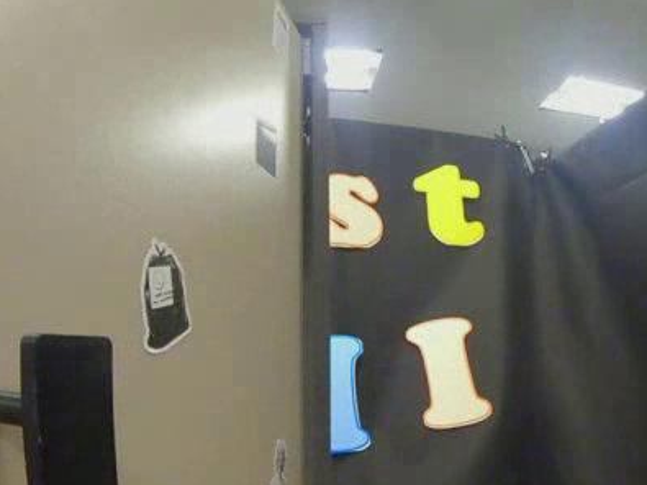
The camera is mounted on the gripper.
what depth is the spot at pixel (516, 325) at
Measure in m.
1.21 m

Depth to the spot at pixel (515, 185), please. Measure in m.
1.46 m

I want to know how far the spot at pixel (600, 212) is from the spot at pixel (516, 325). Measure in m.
0.38 m

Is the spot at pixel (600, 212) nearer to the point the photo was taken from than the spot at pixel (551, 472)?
nope

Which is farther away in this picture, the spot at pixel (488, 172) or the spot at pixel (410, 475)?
the spot at pixel (488, 172)

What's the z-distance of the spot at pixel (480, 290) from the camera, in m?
1.25 m

